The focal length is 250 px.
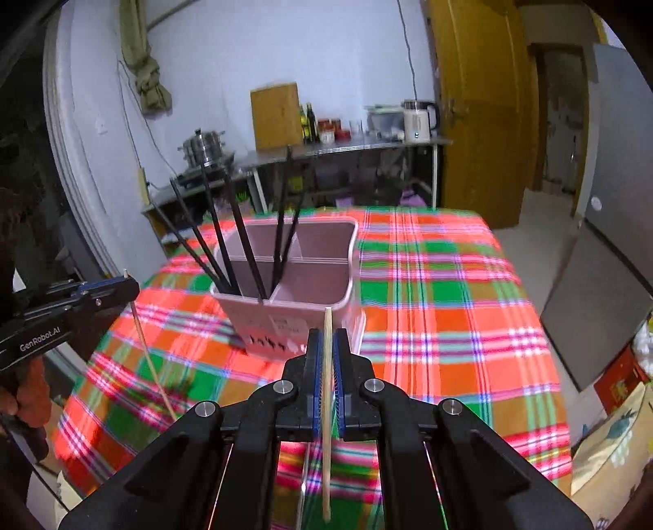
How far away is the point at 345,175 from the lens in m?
1.594

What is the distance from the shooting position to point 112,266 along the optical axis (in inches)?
40.56

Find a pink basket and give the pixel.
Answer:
[302,302]

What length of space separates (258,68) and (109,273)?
157.2cm

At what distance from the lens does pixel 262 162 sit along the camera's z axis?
1.186m

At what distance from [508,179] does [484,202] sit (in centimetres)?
29.5

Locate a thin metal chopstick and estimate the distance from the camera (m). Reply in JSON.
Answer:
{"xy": [303, 485], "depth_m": 0.173}

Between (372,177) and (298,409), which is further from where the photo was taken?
(372,177)

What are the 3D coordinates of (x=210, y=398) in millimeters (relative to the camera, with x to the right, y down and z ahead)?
(-140, 154, 259)

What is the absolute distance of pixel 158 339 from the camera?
0.339 m

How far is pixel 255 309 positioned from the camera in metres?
0.235

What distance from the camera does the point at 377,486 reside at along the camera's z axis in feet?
0.537

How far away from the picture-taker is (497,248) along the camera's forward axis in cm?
39.2

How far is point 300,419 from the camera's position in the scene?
2.70 inches

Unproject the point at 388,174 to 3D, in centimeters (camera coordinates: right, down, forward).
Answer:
(43.3, -66.7, 156.2)

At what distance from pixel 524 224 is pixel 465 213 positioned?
184.8 cm

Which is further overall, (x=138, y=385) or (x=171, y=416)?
(x=138, y=385)

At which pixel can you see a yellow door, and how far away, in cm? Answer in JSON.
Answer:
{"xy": [481, 102], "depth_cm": 106.4}

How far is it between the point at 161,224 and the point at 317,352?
1.672m

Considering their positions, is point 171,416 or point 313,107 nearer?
point 171,416
